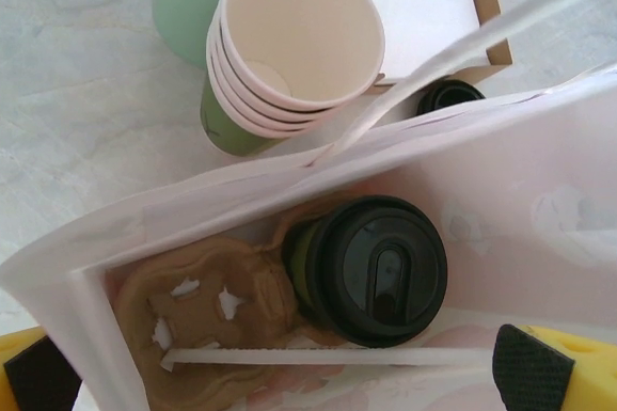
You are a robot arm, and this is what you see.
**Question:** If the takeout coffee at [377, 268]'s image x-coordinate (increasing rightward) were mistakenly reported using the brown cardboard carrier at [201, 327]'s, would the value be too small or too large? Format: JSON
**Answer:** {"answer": "too small"}

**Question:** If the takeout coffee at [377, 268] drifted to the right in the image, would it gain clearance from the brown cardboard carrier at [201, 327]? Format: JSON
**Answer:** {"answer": "yes"}

